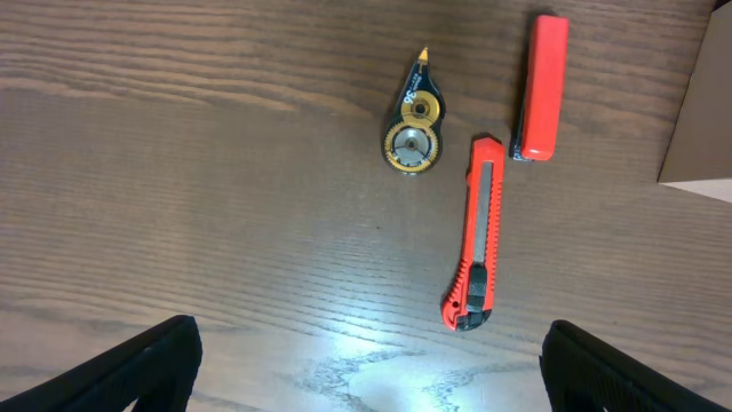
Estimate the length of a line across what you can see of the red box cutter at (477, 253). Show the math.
Real size ≈ 14.6 cm
Edge pixels: (463, 330), (498, 142)
Apparent size = √((498 − 463)² + (330 − 142)²) = 191 px
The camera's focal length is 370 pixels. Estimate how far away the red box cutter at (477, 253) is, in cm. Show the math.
Distance = focal length × real size / apparent size = 370 × 14.6 / 191 = 28.3 cm
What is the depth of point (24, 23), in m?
0.322
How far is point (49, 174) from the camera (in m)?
0.321
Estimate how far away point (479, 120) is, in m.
0.291
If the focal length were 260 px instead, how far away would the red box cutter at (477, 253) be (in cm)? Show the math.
Distance = focal length × real size / apparent size = 260 × 14.6 / 191 = 19.9 cm
